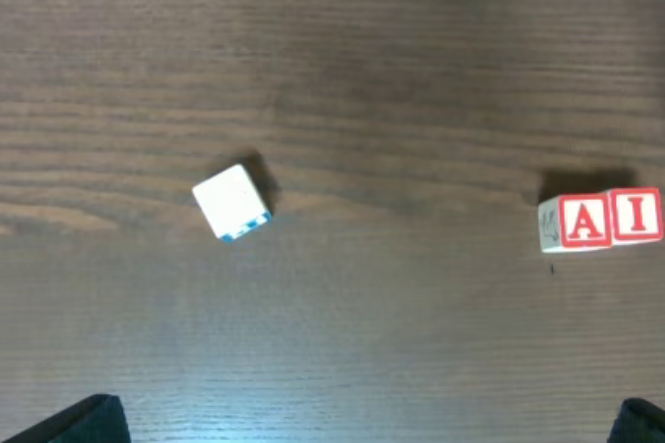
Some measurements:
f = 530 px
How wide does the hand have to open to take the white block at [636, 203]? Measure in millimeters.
About 30mm.

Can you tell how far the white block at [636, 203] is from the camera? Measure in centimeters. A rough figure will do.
It's about 29cm away.

